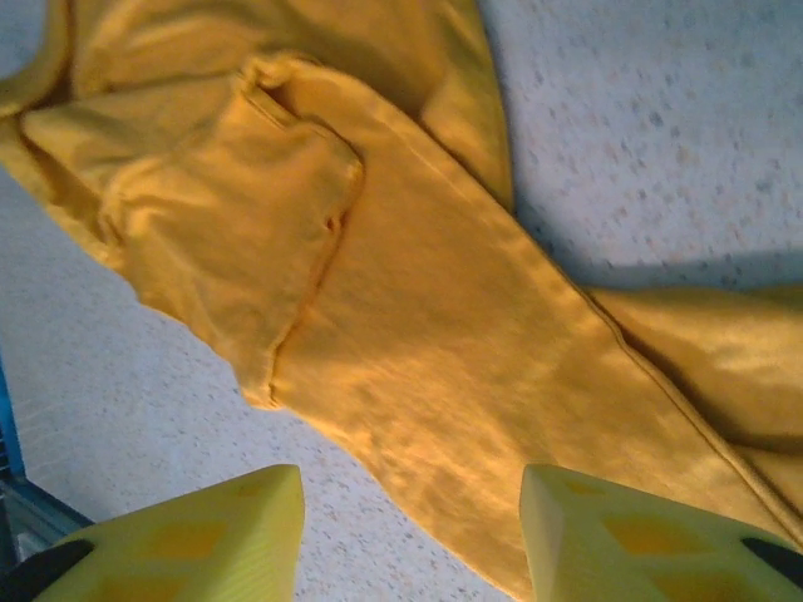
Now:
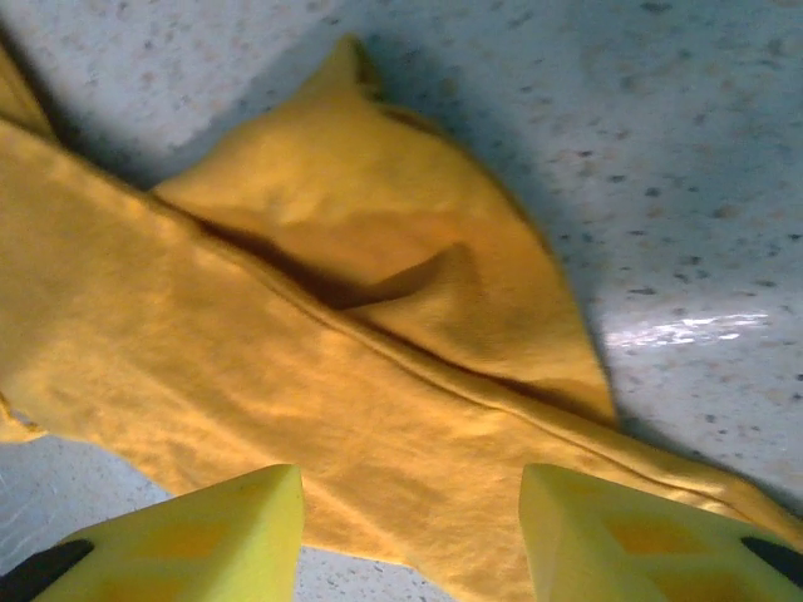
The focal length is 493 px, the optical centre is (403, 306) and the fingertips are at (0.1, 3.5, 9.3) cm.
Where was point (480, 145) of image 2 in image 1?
out of view
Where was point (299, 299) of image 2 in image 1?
[700, 424]
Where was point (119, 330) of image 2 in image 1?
[492, 376]
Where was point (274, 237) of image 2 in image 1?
[694, 370]
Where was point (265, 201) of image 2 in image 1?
[717, 348]
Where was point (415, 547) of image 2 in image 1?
out of view
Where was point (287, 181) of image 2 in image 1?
[756, 345]
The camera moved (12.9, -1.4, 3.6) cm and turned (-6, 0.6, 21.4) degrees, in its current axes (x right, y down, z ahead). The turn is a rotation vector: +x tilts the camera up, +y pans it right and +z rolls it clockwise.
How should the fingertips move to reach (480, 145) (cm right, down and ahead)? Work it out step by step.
In image 1: out of view, so can't triangulate
Depth ≈ 10.9 cm
Right of the camera = (x - centre x) * depth / focal length = (480 - 403) * 10.9 / 493 = 1.7 cm
Down from the camera = (y - centre y) * depth / focal length = (145 - 306) * 10.9 / 493 = -3.6 cm
Offset = (right, down, depth) - fingertips = (1.7, -3.6, 10.9) - (0.1, 3.5, 9.3) = (1.6, -7.1, 1.6) cm
Between the fingers? no
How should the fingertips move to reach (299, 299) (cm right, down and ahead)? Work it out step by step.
In image 1: (700, 424)
Lens distortion: small
Without the rotation = (700, 424) rotated by (6, -0.6, -21.4) degrees = (704, 258)
Parallax in x = 704 - 299 = 405 px
Pixels from centre = 704 - 403 = 301 px
Depth = (focal length * move right - pixels from centre * move ahead) / parallax = (493 * 12.9 - 301 * 3.6) / 405 = (6359.7 - 1083.6) / 405 = 5276.1 / 405 = 13.0 cm
Right of the camera = (x - centre x) * depth / focal length = (299 - 403) * 13.0 / 493 = -2.7 cm
Down from the camera = (y - centre y) * depth / focal length = (299 - 306) * 13.0 / 493 = -0.2 cm
Offset = (right, down, depth) - fingertips = (-2.7, -0.2, 13.0) - (0.1, 3.5, 9.3) = (-2.8, -3.7, 3.7) cm
Between the fingers? no
